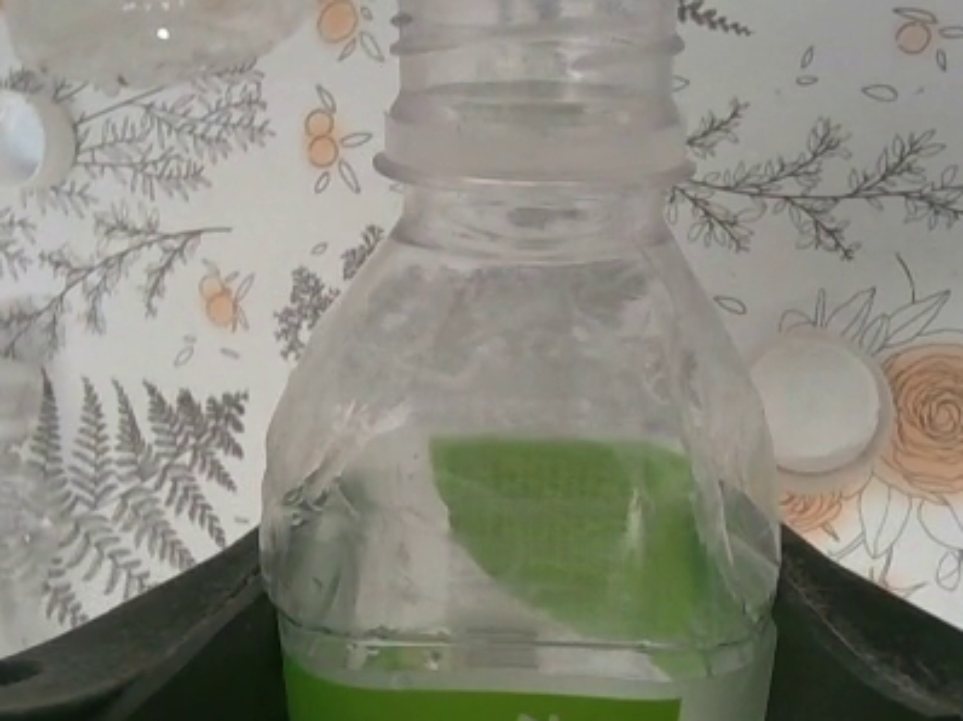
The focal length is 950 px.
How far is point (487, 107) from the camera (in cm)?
10.7
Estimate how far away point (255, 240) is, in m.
0.293
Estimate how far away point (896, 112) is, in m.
0.230
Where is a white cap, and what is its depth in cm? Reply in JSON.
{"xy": [20, 131], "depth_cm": 30.0}
